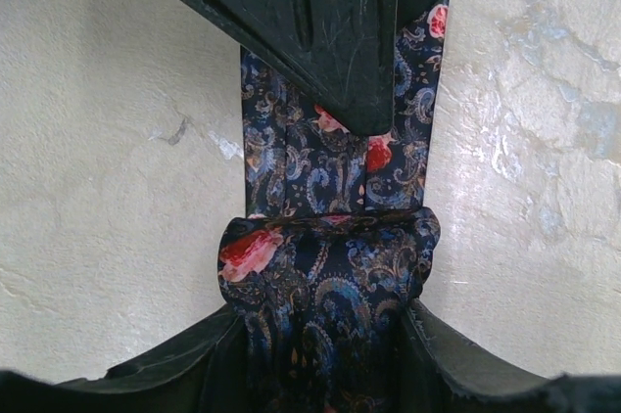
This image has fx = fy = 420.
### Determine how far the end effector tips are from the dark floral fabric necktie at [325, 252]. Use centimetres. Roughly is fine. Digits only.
3

